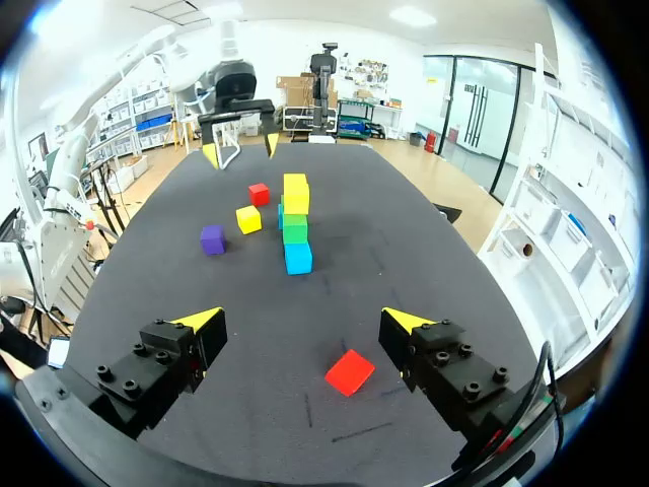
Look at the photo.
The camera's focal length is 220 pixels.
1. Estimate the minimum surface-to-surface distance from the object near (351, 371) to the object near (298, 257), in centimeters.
12.1 centimetres
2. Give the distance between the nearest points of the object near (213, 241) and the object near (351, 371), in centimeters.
21.2 centimetres
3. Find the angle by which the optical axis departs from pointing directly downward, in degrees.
48°
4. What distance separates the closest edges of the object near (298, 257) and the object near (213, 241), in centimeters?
9.0 centimetres
